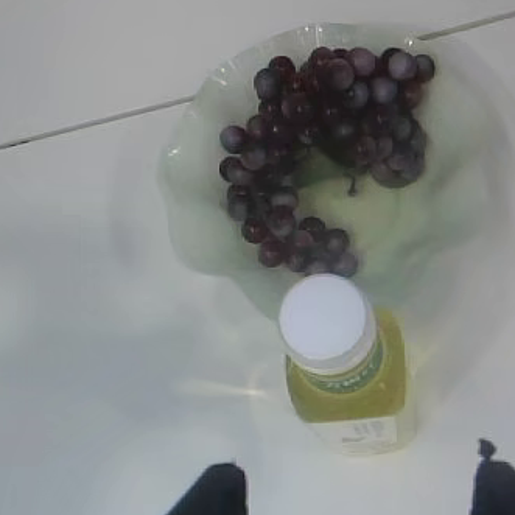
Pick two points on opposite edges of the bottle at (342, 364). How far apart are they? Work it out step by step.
Actual size ≈ 5.9 cm
Edges: (287, 373), (404, 356)
Size in the image = √((404 - 287)² + (373 - 356)²) = 118 px
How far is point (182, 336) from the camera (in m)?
0.55
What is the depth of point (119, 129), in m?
0.61
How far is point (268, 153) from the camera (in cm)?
51.9
